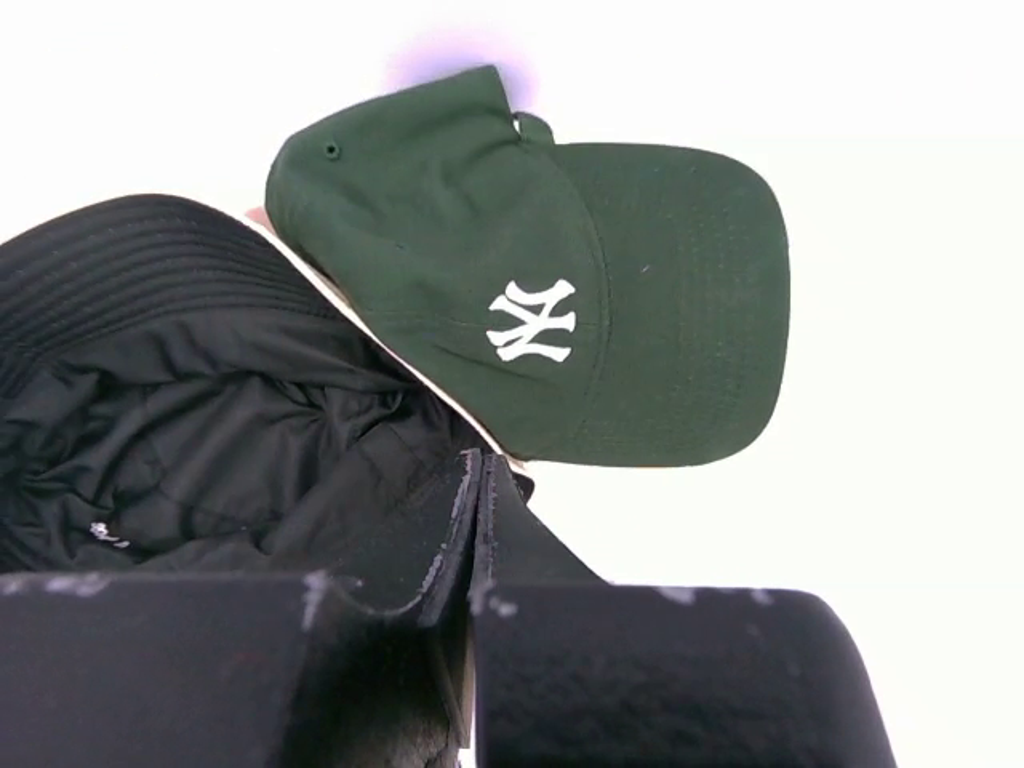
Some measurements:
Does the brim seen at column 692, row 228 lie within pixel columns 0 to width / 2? no
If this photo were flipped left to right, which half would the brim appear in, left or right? left
